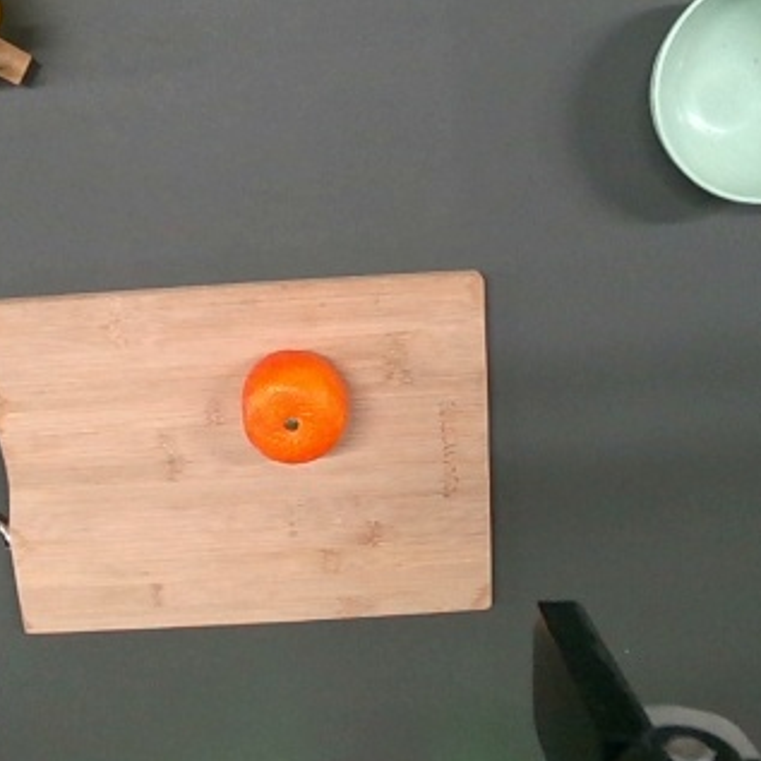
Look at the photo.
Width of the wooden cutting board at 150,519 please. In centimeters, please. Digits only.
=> 32.6
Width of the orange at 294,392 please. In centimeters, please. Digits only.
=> 6.3
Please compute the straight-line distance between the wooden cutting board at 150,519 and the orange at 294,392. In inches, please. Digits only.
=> 6.1
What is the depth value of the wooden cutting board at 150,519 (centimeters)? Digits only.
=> 63.5
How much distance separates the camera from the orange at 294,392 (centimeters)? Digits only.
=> 56.1
